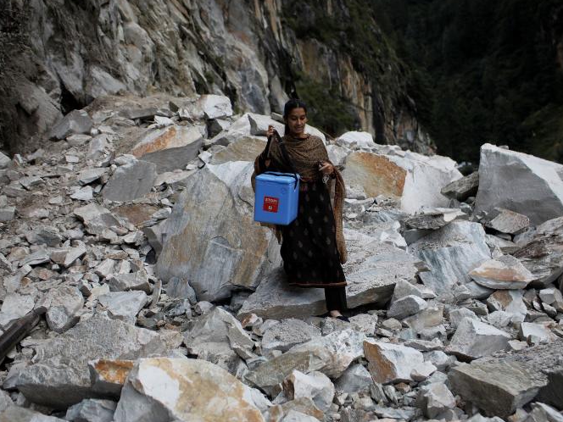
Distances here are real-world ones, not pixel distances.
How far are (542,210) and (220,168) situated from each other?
3178mm

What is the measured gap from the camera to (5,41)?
746cm

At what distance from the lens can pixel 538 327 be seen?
3.15m

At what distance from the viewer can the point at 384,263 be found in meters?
3.88

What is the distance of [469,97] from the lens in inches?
2401

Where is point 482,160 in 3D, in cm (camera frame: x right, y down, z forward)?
(215, -54, 534)

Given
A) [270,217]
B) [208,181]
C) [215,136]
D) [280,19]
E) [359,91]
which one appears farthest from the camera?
[359,91]

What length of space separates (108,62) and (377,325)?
7.43 metres

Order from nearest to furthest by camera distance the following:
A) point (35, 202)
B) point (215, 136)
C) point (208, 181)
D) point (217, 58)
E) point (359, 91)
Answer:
point (208, 181) < point (35, 202) < point (215, 136) < point (217, 58) < point (359, 91)

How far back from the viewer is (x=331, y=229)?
3.51 meters

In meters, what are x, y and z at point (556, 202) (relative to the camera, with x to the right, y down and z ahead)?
(2.68, -0.08, 4.83)

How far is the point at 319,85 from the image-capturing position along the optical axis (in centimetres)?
2998

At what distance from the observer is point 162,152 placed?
6.28 meters

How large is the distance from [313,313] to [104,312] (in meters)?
1.53

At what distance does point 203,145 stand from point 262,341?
3.93m

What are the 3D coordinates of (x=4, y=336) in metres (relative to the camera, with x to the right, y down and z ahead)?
(-1.76, 0.80, 3.25)

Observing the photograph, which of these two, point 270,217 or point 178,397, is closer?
point 178,397

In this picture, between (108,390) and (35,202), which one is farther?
(35,202)

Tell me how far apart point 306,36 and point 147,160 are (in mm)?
27102

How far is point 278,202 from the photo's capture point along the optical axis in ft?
10.7

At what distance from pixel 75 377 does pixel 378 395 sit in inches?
61.7

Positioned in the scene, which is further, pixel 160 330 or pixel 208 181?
pixel 208 181

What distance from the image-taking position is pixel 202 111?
7614mm
